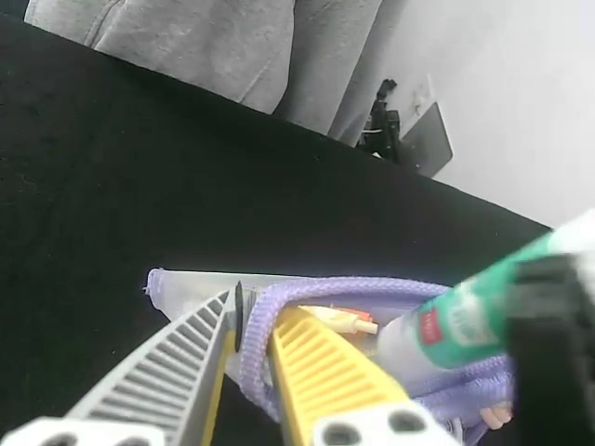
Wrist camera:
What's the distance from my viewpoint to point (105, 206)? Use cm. about 32.3 cm
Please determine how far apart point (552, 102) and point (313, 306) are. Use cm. about 107.3 cm
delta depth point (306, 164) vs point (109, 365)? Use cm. about 16.9 cm
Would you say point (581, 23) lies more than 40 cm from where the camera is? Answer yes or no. yes
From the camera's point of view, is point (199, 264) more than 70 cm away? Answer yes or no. no
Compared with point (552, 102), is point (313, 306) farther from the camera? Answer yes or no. no
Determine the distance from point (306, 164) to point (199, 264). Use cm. about 16.5 cm
